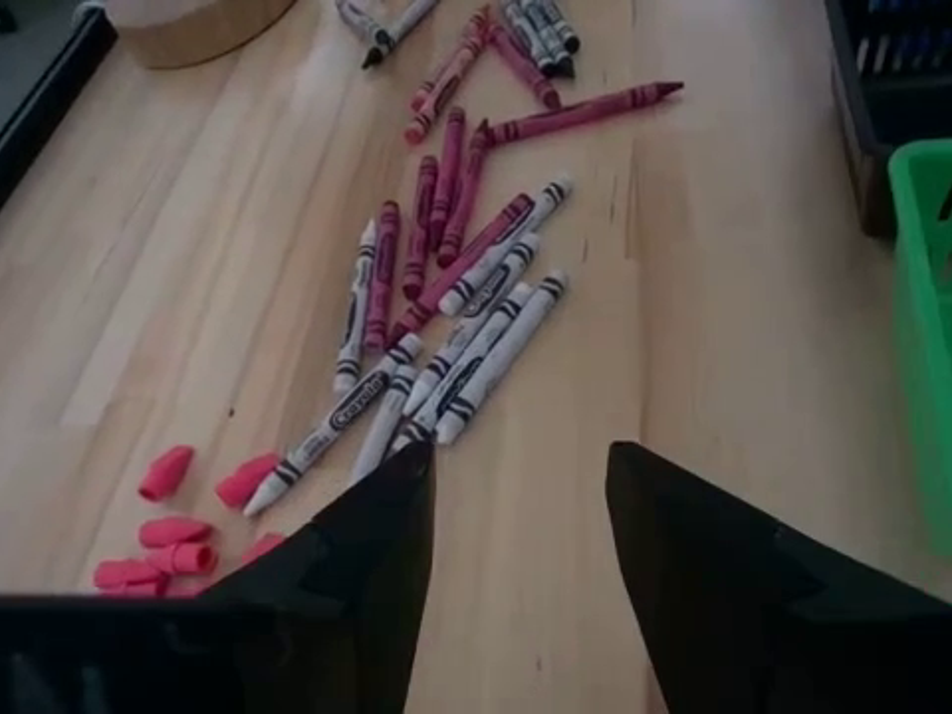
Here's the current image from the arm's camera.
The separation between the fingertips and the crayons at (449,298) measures 6.2 inches.
